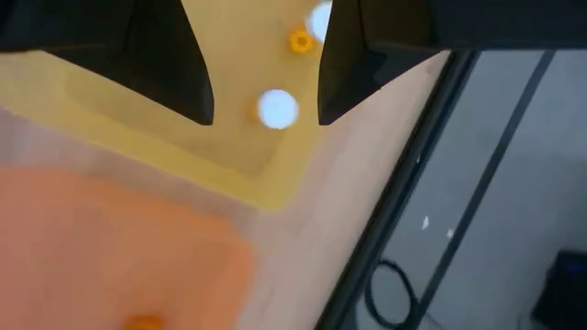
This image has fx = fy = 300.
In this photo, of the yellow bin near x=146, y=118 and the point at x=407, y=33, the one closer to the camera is the point at x=407, y=33.
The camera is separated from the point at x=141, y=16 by 64 mm.
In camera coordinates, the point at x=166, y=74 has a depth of 73 mm.
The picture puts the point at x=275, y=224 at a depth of 279 mm.
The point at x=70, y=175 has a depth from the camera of 225 mm.
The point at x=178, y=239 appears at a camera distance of 256 mm.
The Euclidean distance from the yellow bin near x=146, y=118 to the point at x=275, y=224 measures 143 mm.
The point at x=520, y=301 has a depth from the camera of 1696 mm.
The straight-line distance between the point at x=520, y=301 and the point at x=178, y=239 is 2153 mm.
